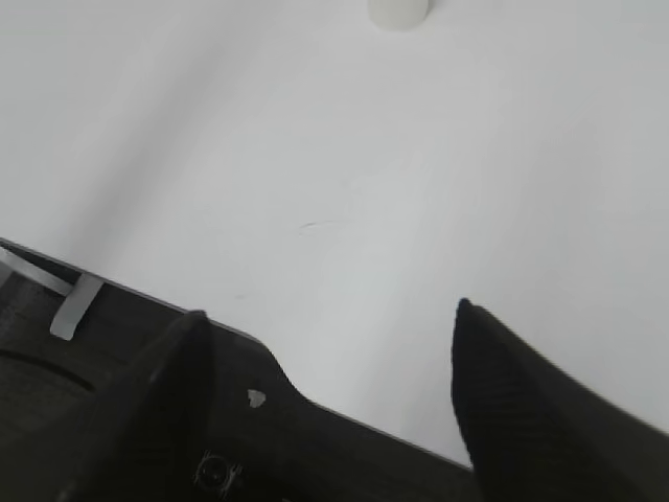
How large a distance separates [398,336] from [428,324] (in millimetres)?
22

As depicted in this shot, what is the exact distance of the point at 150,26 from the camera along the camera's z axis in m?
0.517

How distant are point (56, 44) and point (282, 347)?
394 mm

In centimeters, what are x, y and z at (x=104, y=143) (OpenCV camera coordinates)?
(-20.5, -7.8, 45.5)

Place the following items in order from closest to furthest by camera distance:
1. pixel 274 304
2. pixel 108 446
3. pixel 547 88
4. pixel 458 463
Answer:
pixel 108 446
pixel 458 463
pixel 274 304
pixel 547 88

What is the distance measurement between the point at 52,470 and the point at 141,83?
47.6 cm

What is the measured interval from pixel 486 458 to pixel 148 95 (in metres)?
0.458

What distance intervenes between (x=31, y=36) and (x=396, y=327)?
470 millimetres

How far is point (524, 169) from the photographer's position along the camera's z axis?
1.339 ft

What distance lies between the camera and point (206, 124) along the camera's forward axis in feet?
1.493

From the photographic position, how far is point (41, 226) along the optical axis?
0.420 metres

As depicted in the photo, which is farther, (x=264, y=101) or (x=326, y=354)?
(x=264, y=101)

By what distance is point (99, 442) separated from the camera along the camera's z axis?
0.233 feet

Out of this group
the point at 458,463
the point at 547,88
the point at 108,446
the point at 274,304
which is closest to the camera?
the point at 108,446

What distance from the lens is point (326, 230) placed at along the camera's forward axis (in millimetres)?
398

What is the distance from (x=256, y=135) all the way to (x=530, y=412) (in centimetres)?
39.1

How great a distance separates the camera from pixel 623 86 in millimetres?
437

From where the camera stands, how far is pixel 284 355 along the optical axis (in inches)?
13.97

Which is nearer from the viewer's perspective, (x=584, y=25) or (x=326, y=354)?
(x=326, y=354)

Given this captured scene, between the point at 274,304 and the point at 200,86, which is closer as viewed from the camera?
the point at 274,304

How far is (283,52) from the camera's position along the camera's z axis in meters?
0.486

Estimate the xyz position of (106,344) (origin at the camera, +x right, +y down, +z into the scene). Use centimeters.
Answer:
(-56.0, 27.3, 125.4)

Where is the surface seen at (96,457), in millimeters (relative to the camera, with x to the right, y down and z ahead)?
(-32, 30, 68)
